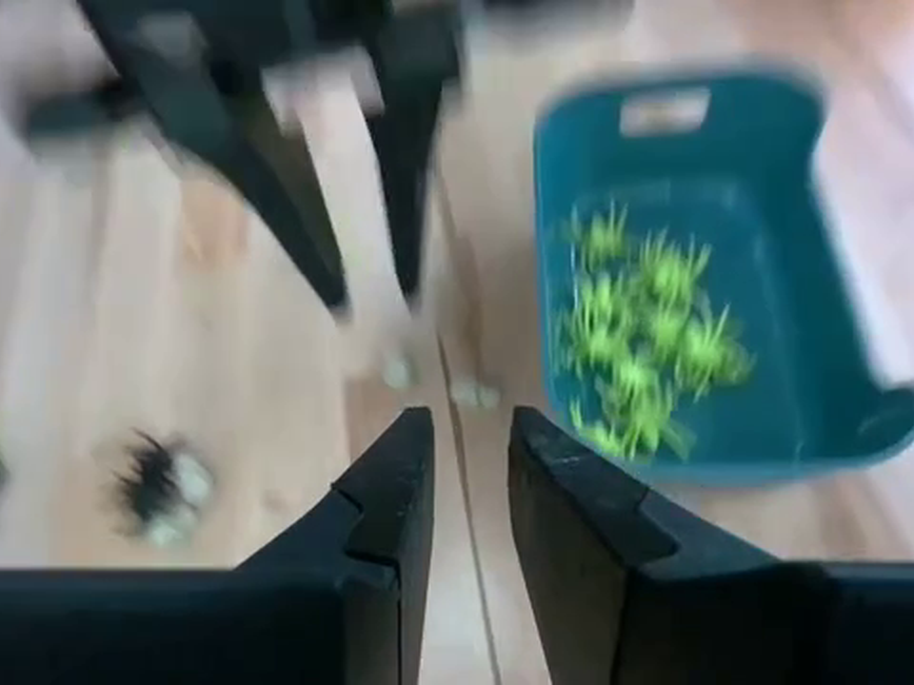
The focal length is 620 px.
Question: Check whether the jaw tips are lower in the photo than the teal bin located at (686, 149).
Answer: Yes.

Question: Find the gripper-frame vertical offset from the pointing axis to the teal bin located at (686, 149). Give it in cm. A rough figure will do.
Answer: Go 4 cm up.

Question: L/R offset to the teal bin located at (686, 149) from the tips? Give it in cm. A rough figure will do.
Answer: Maybe 10 cm right.

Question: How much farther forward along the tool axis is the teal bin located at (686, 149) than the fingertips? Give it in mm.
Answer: Looks like 180 mm.

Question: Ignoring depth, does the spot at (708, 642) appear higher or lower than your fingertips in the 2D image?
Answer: In the 2D image, the spot at (708, 642) appears lower than the fingertips.

